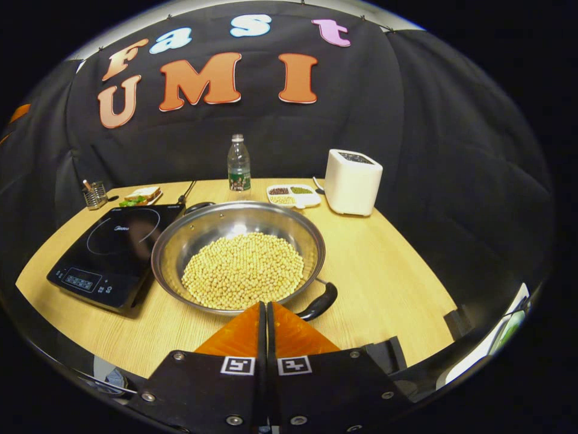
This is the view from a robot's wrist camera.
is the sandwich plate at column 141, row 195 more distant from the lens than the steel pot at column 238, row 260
yes

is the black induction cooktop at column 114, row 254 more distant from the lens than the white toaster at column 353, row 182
no

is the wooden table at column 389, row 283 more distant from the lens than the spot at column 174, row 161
no

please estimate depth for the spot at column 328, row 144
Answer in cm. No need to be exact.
78 cm

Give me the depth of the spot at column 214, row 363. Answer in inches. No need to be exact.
2 in

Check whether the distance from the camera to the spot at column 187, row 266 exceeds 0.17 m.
yes

